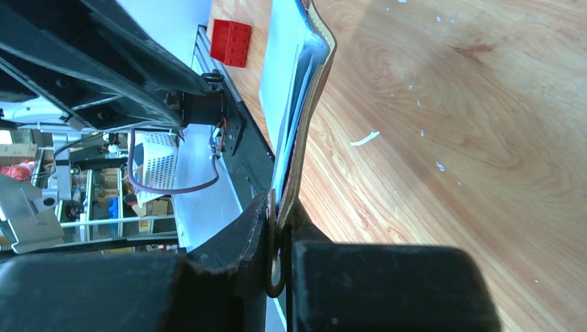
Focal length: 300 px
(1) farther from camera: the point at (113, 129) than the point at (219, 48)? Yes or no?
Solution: No.
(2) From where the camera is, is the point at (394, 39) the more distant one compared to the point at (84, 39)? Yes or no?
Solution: Yes.
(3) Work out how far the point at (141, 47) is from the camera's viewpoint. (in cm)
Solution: I'd estimate 17.7 centimeters.
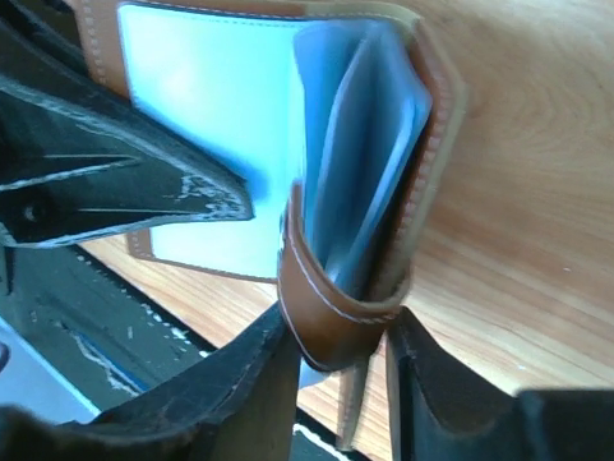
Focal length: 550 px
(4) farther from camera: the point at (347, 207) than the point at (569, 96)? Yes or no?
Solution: No.
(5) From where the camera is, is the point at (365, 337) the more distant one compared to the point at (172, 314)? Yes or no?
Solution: No.
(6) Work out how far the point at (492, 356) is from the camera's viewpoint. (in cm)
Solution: I'd estimate 19.1 centimeters.
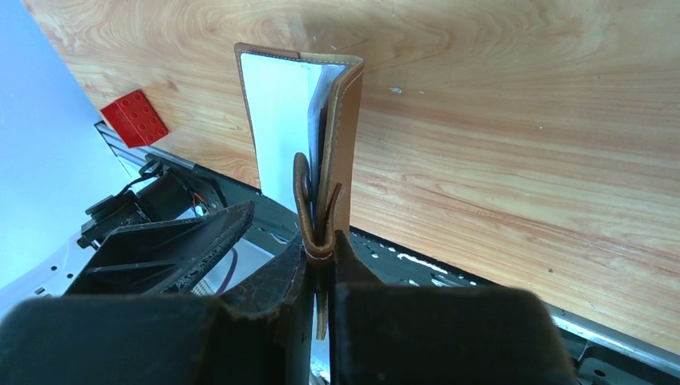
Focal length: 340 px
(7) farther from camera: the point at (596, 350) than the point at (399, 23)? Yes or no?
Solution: Yes.
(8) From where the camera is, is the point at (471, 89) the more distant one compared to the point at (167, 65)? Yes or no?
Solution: No.
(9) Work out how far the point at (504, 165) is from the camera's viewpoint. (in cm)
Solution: I'd estimate 18.2 centimeters.
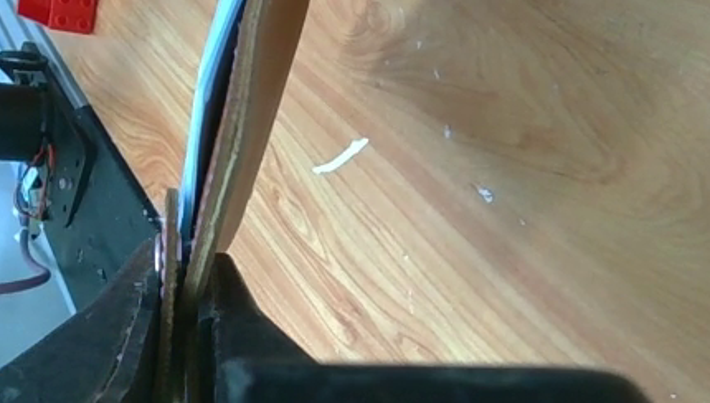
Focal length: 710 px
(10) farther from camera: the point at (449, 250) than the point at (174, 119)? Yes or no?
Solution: No.
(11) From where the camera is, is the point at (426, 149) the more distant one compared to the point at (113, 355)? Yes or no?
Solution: Yes.
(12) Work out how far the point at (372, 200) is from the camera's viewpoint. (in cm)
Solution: I'd estimate 27.6 centimeters.
